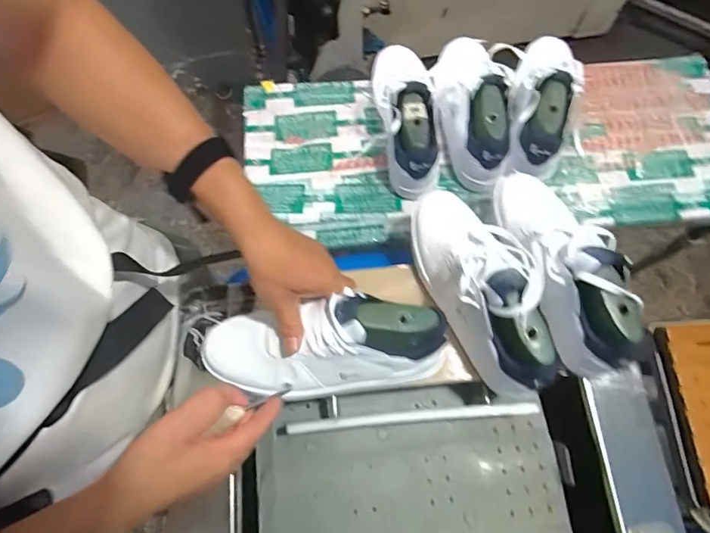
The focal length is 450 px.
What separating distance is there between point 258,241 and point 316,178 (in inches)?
13.49

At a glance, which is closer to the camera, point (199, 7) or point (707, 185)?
point (707, 185)

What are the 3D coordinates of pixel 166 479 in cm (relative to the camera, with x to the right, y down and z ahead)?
(-14.7, 16.7, 35.5)

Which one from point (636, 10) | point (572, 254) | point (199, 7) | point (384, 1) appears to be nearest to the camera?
point (572, 254)

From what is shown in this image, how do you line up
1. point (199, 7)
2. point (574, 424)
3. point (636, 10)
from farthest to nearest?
point (636, 10) → point (199, 7) → point (574, 424)

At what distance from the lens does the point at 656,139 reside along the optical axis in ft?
2.444

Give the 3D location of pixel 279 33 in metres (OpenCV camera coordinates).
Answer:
(-0.176, -0.545, 1.053)

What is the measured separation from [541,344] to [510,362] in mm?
41

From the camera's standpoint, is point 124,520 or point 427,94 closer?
point 124,520

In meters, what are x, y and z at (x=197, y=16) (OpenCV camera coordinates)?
(-0.445, -0.709, 1.282)

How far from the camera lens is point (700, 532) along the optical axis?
0.653 meters

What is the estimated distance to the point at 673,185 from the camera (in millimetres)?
714

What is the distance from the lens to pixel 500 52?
0.680m

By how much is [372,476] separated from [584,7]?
5.336 feet

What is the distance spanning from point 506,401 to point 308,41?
0.932 meters

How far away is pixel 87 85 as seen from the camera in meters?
0.363

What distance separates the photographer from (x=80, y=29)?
1.128ft

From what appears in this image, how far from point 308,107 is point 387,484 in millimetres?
618

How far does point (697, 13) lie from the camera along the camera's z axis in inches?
56.25

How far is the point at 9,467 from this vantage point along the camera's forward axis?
1.117 feet

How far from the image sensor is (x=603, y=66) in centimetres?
79.4

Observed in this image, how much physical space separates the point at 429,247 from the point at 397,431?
25.9cm

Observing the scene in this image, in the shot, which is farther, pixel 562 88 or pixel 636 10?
pixel 636 10
